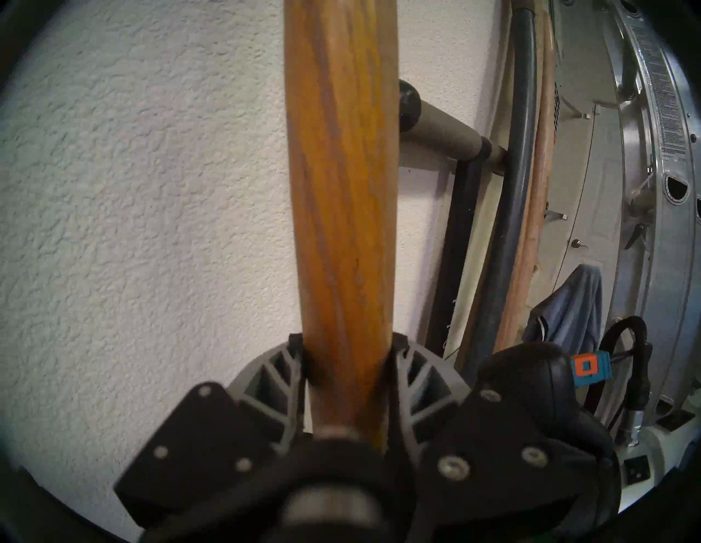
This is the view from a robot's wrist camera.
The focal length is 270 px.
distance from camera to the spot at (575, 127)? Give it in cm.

About 176.3 centimetres from the camera.

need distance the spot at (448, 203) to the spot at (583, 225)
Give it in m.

Around 2.408 metres, point to point.

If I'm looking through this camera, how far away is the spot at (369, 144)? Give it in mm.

I'd say 76 millimetres.

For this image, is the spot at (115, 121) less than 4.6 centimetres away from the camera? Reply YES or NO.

NO

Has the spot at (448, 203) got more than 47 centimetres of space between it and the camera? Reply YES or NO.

NO

